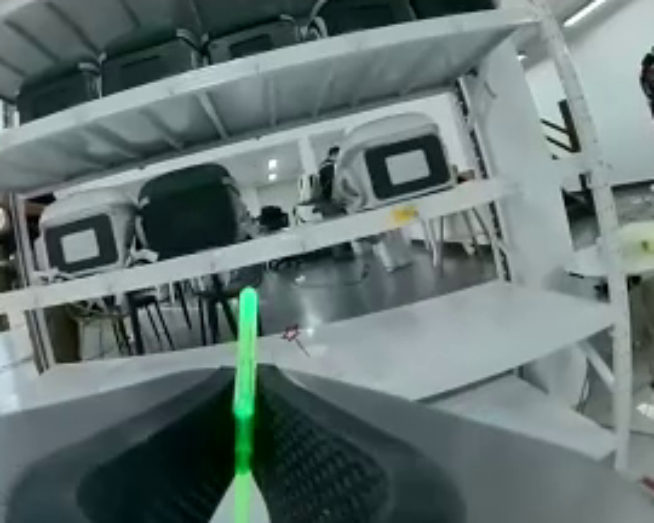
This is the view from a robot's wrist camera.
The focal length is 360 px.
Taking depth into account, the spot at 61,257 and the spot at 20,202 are 0.716 meters apart.
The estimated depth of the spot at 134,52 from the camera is 0.810 meters.
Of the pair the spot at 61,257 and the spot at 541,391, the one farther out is the spot at 541,391.
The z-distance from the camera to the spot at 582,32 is 3.697 meters.
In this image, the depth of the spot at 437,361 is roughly 0.958 meters.
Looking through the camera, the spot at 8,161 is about 0.851 meters away.
